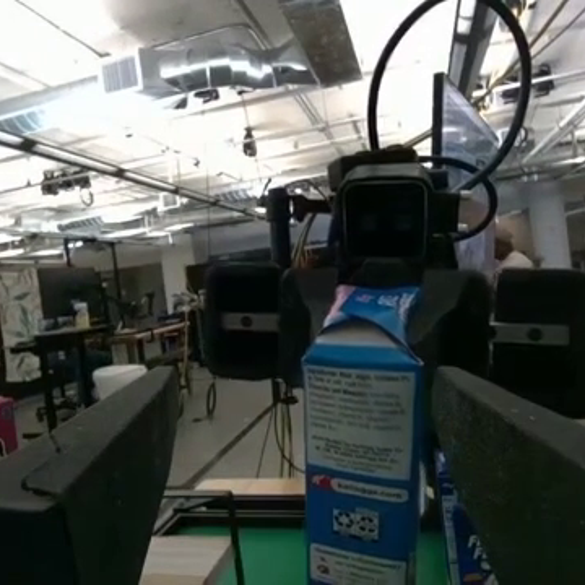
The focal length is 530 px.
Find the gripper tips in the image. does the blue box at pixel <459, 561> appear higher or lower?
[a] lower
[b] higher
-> [a] lower
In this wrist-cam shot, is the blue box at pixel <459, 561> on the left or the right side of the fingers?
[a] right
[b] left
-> [a] right
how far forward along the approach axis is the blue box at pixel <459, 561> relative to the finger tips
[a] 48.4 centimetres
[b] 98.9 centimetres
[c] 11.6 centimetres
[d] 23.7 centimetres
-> [d] 23.7 centimetres
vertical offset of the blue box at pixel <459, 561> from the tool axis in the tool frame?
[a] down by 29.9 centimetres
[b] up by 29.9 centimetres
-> [a] down by 29.9 centimetres
